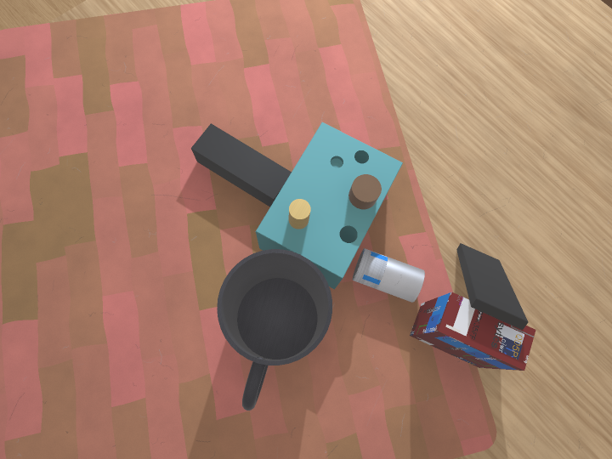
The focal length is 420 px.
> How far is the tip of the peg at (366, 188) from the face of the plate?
19 mm
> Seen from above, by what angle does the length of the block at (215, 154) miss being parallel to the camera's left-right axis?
32°
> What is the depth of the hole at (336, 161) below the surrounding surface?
5 mm
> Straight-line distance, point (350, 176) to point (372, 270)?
89 mm
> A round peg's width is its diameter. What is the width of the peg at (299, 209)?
18 mm
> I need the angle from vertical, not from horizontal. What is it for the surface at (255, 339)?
90°
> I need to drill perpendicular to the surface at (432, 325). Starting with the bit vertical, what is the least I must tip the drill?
90°
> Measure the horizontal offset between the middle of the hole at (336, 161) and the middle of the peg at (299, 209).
66 mm
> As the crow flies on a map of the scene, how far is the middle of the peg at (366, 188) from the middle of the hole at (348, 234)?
39 mm
